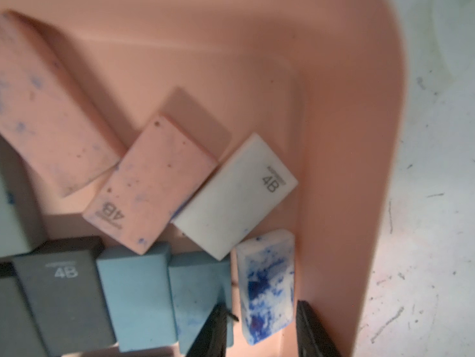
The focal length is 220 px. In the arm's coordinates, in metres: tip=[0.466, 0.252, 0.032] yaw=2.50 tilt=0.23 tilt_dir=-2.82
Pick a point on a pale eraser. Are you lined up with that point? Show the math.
Pale eraser: pixel (5, 70)
Where the gripper would land: (256, 310)
Gap right in the picture ~ -0.072 m
Gap up in the picture ~ 0.087 m
Picture right, in the arm's axes = (cos(yaw), sin(yaw)) = (cos(2.50), sin(2.50)) = (-0.801, 0.598)
Picture up, in the arm's axes = (-sin(yaw), cos(yaw)) = (-0.598, -0.801)
Move = gap right * picture right + gap up * picture up = -0.072 * (-0.801, 0.598) + 0.087 * (-0.598, -0.801) = (0.006, -0.113) m
Target = tip + move = (0.466, 0.252) + (0.006, -0.113) = (0.472, 0.139) m
Distance to move = sqrt(0.006**2 + (-0.113)**2) = 0.113 m
Lined up (within 0.02 m)? 0.113 >= 0.02, so no
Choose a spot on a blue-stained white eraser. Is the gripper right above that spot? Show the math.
Blue-stained white eraser: pixel (264, 255)
Where the gripper would land: (256, 310)
Gap right in the picture ~ 0.003 m
Gap up in the picture ~ 0.025 m
Picture right, in the arm's axes = (cos(yaw), sin(yaw)) = (cos(2.50), sin(2.50)) = (-0.801, 0.598)
Picture up, in the arm's axes = (-sin(yaw), cos(yaw)) = (-0.598, -0.801)
Move = gap right * picture right + gap up * picture up = 0.003 * (-0.801, 0.598) + 0.025 * (-0.598, -0.801) = (-0.017, -0.018) m
Target = tip + move = (0.466, 0.252) + (-0.017, -0.018) = (0.449, 0.234) m
Distance to move = sqrt((-0.017)**2 + (-0.018)**2) = 0.025 m
Lined up (within 0.02 m)? 0.025 >= 0.02, so no
